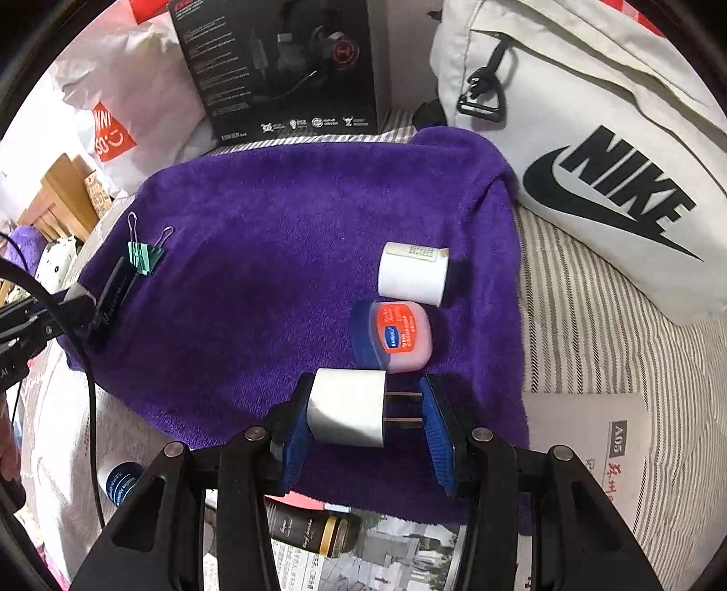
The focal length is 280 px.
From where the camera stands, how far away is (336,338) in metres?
0.144

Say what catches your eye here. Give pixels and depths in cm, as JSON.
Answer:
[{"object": "pink lip-balm tub", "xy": [400, 337], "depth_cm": 12.0}, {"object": "white plug adapter", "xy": [348, 412], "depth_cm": 9.9}, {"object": "striped sheet", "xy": [586, 318], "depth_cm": 14.0}, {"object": "white roll", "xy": [414, 273], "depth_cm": 12.8}]

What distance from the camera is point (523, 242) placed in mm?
171

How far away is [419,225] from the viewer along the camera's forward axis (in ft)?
0.565

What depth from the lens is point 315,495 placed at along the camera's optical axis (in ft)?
0.307

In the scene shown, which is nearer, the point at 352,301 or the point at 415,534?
the point at 415,534

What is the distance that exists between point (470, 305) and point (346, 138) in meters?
0.223

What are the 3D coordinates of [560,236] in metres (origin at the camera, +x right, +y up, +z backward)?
(0.146, 0.056, -0.173)

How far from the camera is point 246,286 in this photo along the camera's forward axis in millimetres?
165

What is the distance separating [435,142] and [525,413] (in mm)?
180

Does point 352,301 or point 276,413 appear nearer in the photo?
point 276,413

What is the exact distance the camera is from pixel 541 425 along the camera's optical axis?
0.113 m

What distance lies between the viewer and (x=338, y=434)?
99 millimetres

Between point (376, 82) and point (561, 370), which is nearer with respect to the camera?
point (561, 370)

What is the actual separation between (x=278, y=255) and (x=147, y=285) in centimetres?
12.4

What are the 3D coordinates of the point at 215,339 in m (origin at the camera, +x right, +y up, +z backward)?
(-0.092, -0.018, -0.149)

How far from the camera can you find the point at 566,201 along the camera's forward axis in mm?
143

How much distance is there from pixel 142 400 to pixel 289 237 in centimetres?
15.0
